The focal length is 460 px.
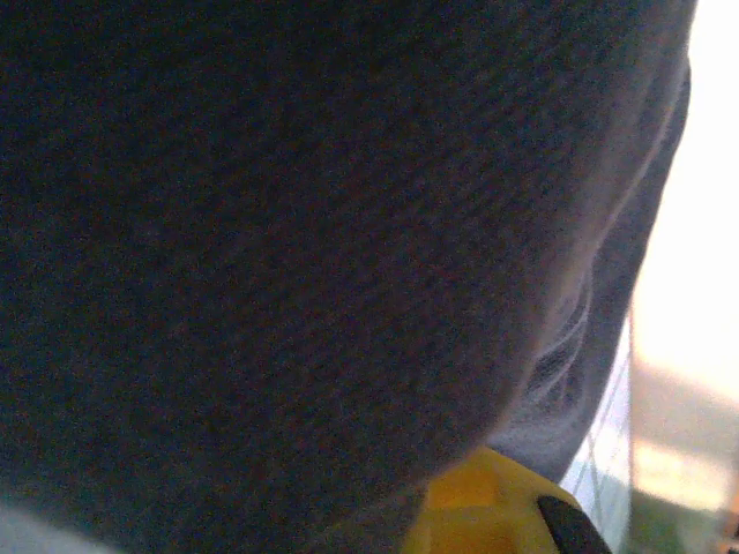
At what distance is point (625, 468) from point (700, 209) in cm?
35.5

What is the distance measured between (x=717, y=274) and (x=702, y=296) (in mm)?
26

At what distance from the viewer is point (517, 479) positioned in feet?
0.223

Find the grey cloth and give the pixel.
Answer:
[289, 231]

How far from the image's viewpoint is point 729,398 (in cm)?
39.8

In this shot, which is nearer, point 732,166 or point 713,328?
point 732,166

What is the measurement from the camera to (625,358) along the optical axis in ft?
1.288

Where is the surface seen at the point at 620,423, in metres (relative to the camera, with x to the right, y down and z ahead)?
(0.241, 0.136, 0.431)

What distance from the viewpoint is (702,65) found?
23.2 cm

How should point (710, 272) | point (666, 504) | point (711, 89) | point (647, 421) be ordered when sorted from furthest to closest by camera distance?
point (666, 504) > point (647, 421) > point (710, 272) > point (711, 89)

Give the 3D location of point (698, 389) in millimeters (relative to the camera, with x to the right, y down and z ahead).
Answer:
(299, 99, 408)

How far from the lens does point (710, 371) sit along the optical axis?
383mm

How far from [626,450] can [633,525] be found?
315 millimetres

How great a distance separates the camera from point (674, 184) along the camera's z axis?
0.284 m

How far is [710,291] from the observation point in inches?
12.85

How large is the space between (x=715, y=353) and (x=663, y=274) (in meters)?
0.096

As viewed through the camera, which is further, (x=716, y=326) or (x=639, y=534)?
(x=639, y=534)

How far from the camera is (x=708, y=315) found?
34.4 centimetres
